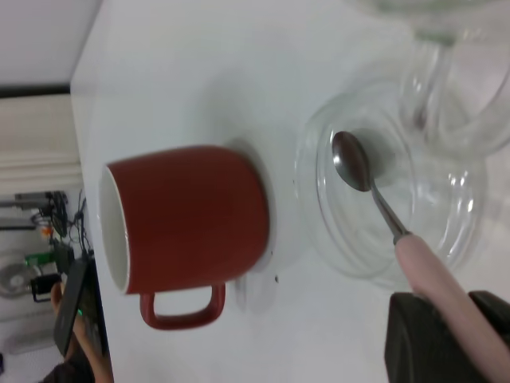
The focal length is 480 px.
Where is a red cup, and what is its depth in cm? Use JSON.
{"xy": [185, 215], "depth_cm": 27.1}
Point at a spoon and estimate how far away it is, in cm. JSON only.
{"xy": [431, 279], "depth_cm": 11.6}
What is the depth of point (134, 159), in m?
0.291
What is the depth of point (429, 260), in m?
0.122
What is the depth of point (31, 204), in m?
2.043
